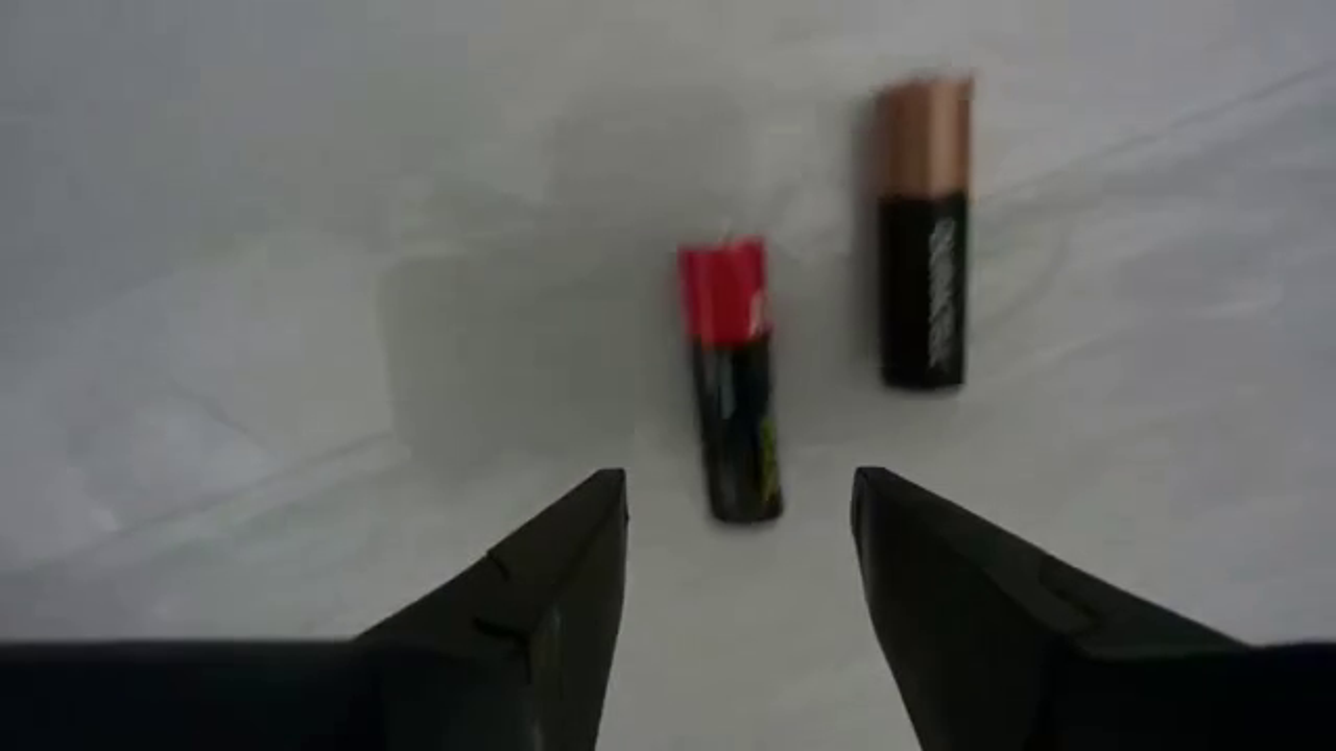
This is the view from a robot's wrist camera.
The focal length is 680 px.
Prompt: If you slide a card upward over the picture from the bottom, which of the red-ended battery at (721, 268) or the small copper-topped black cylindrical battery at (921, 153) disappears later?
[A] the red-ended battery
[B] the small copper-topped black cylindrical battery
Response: B

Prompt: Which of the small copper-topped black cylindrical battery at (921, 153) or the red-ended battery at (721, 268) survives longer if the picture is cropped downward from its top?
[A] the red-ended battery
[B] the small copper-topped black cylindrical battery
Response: A

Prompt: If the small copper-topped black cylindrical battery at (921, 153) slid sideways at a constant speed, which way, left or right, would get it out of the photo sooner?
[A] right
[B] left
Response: A

